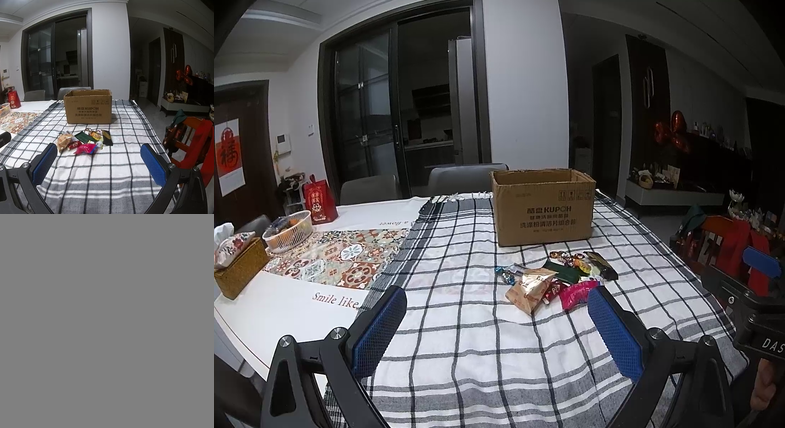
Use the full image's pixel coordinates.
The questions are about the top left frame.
[request] Work out how far the cardboard box at (88, 108) is from the camera's viewpoint. Measure in m. No need to be exact. Tell me briefly.
[reply] Roughly 0.48 m from the viewpoint.
[request] Work out how far the wooden chair at (182, 145) is from the camera's viewpoint. Measure in m. No need to be exact. Tell me briefly.
[reply] Roughly 0.46 m from the viewpoint.
[request] Work out how far the checked cloth at (97, 181) is from the camera's viewpoint. Measure in m. No need to be exact. Tell me briefly.
[reply] Roughly 0.22 m from the viewpoint.
[request] Work out how far pixel (152, 112) is from the camera's viewpoint. Measure in m. No need to be exact. Tell me briefly.
[reply] Roughly 2.39 m from the viewpoint.
[request] Work out how far the snacks at (84, 140) is from the camera's viewpoint. Measure in m. No need to be exact. Tell me briefly.
[reply] Roughly 0.38 m from the viewpoint.
[request] Work out how far pixel (90, 197) is from the camera's viewpoint. Measure in m. No need to be exact. Tell me briefly.
[reply] Roughly 0.17 m from the viewpoint.
[request] When you look at this picture and think about how far things are from the camera, which would you say is nearer, pixel (58, 57) or pixel (53, 170)? Tell me briefly.
[reply] pixel (53, 170)
[request] Between pixel (123, 149) and pixel (160, 54), which is at greater depth? Answer in a sentence.
[reply] Pixel (160, 54) is more distant.
